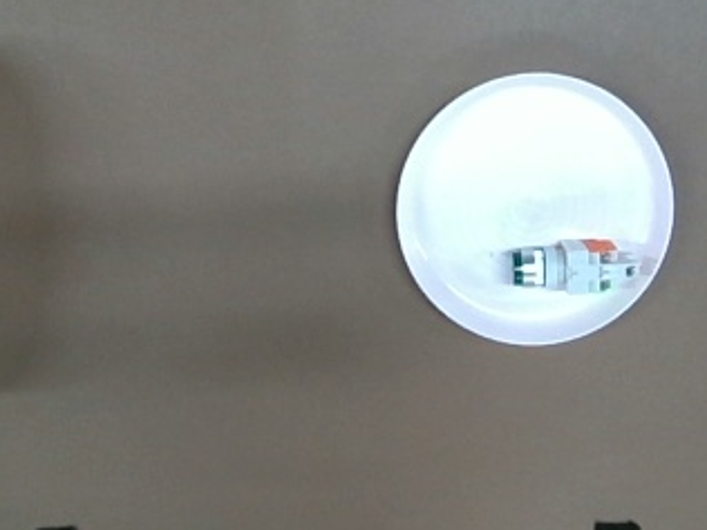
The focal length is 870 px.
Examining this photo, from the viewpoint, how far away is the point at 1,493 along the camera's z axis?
2.218 ft

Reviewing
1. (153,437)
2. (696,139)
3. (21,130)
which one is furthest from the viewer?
(153,437)

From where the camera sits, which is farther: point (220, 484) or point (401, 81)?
point (220, 484)

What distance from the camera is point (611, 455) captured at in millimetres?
625

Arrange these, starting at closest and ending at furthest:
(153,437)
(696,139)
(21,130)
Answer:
(696,139)
(21,130)
(153,437)

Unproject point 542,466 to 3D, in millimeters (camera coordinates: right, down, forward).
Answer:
(138, 146, 632)

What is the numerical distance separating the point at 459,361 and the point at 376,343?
60mm

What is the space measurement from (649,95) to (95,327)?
0.42 m

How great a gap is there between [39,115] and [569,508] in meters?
0.47

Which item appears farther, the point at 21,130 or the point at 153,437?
the point at 153,437

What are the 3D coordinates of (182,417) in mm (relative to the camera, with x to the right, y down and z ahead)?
(-125, 111, 649)

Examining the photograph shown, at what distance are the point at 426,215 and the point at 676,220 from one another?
0.567 feet

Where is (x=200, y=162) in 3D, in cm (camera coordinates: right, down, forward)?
(-10.6, -7.2, 60.6)

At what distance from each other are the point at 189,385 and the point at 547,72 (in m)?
0.34

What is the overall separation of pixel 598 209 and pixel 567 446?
0.17 metres

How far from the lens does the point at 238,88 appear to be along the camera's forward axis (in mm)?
593

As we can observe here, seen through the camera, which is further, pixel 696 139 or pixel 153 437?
pixel 153 437

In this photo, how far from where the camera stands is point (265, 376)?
0.64 meters

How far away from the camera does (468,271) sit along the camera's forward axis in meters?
0.60

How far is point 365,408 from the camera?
63.5 centimetres

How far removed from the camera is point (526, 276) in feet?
1.88

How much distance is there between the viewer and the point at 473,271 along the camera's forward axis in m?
0.60

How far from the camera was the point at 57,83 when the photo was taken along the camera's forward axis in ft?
1.98
